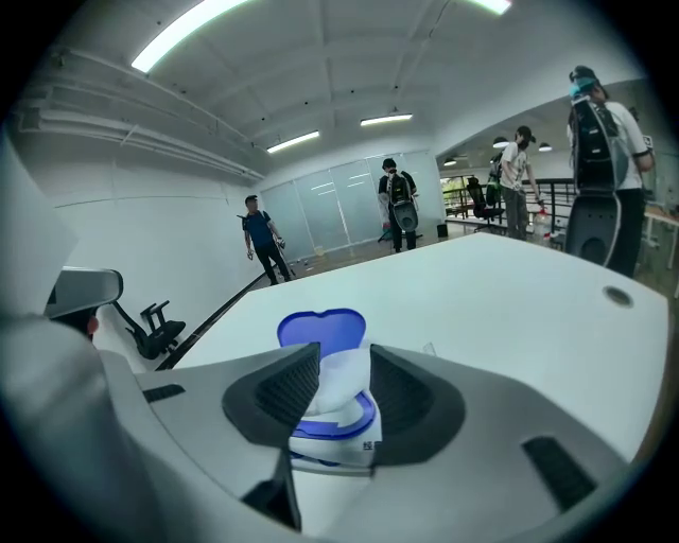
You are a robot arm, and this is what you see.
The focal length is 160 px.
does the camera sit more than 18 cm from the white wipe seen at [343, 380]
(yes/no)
No
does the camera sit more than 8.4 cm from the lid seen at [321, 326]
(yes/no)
Yes
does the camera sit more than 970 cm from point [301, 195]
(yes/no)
No
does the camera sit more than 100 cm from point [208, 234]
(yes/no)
Yes
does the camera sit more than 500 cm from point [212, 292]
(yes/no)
No
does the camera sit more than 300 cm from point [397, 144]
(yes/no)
Yes
